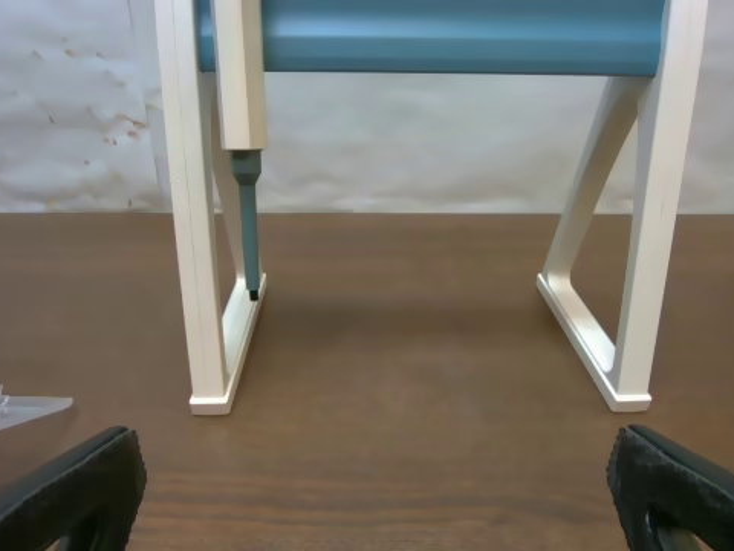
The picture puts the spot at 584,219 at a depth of 39.8 centimetres.
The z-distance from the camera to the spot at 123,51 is 54.2 centimetres.
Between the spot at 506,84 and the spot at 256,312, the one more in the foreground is the spot at 256,312.
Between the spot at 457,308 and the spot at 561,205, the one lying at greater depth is the spot at 561,205.
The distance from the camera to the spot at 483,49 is 27.7 centimetres.
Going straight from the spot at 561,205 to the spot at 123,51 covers 53.8 centimetres.
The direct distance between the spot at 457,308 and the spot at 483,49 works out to 22.9 centimetres.
